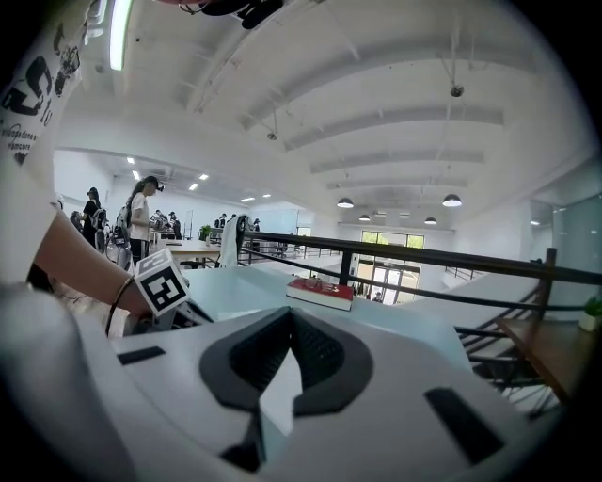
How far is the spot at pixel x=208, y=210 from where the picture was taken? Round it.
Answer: 217in.
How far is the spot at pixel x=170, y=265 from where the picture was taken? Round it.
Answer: 7in.
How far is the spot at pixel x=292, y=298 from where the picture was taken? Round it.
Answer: 22in.
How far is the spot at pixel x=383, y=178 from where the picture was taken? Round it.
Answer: 170in.
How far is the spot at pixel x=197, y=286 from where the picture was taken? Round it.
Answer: 22in.
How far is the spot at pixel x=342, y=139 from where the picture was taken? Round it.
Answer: 124in.
